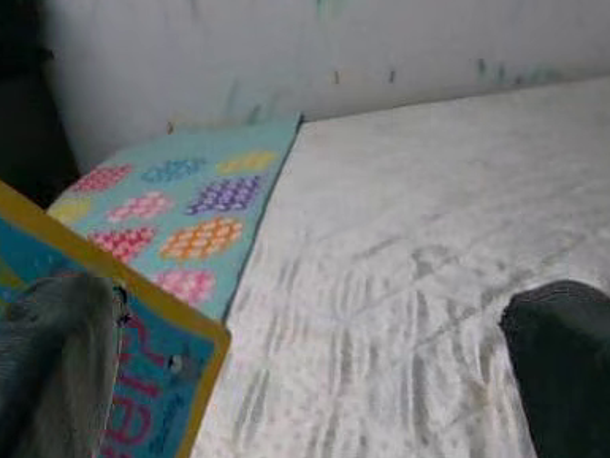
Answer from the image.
How far away from the viewer does the spot at (598,116) sit? (in cm)
113.1 cm.
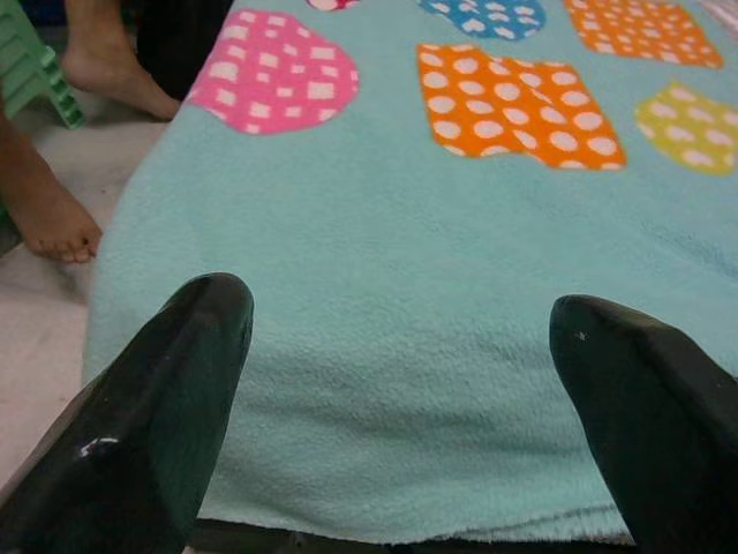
How far away from the viewer does the spot at (72,119) sit? (in cm)
89.1 cm.
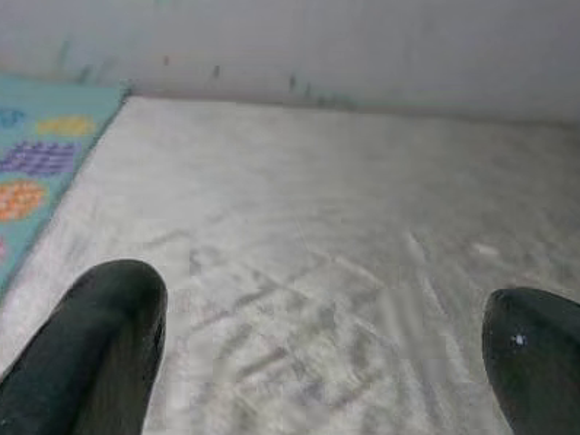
How far away from the viewer does the spot at (389,424) sit? (in cm)
56.6 cm.
